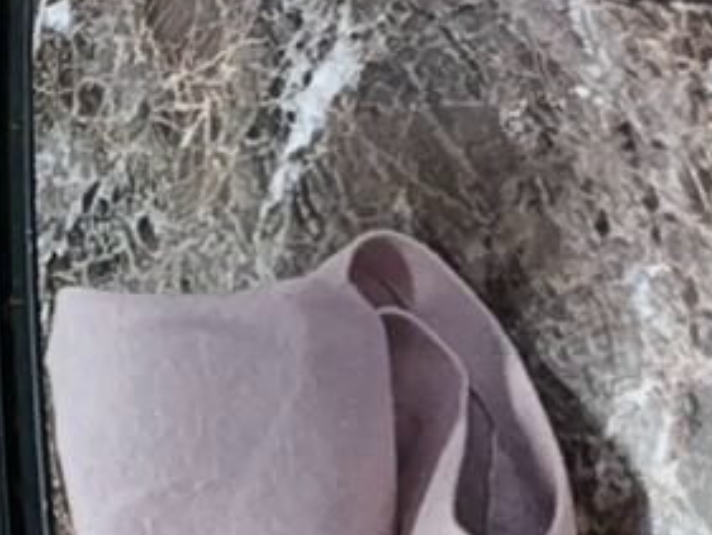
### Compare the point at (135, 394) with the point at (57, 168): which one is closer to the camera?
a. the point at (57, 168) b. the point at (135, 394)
b

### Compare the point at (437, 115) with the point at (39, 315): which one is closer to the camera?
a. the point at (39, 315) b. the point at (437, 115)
b

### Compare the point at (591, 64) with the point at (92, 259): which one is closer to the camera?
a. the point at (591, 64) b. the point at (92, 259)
a

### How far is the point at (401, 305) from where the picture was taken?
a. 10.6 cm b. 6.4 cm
a

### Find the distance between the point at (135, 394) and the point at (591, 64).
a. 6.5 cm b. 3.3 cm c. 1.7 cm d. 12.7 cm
a

